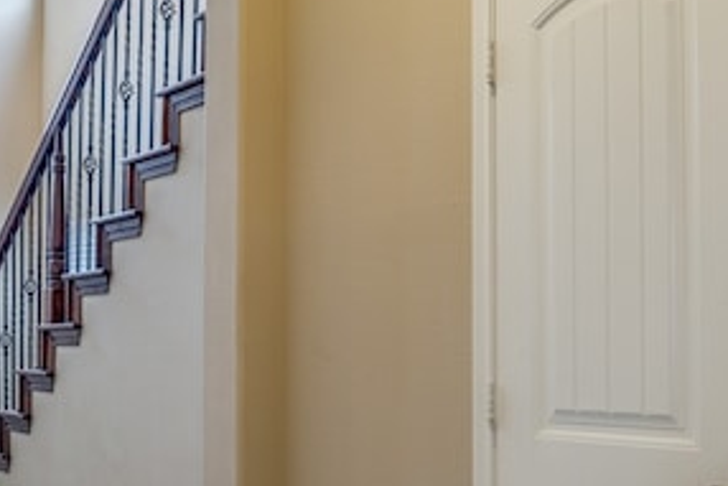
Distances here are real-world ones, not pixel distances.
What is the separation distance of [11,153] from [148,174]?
3.97 meters

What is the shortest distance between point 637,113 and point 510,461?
817mm

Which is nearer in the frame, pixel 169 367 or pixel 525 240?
pixel 525 240

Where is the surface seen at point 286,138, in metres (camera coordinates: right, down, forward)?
(-0.22, -0.30, 2.73)

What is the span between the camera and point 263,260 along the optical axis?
2666mm

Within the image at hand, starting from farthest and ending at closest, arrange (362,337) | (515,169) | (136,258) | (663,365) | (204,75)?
(136,258) > (204,75) > (362,337) > (515,169) > (663,365)

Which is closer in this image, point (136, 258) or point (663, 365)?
point (663, 365)

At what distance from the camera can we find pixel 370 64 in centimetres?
246

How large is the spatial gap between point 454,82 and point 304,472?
1183 mm

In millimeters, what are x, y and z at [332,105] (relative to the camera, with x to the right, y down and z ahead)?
(-79, -379, 2579)

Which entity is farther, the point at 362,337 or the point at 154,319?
the point at 154,319

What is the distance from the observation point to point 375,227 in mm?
2398

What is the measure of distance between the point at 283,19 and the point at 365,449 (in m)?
1.30

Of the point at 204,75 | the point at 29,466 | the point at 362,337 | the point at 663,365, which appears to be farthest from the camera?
the point at 29,466

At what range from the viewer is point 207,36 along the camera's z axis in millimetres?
2847

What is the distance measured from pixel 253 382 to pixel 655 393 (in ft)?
4.21

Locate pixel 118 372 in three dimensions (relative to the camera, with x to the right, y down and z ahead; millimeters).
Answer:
(-938, 512, 3545)

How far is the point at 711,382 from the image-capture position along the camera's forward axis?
1.61m

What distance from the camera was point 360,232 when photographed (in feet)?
8.01

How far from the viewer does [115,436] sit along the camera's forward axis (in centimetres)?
352

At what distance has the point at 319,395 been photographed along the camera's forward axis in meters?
2.54

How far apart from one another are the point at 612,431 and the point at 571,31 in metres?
0.86

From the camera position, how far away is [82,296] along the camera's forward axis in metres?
3.78
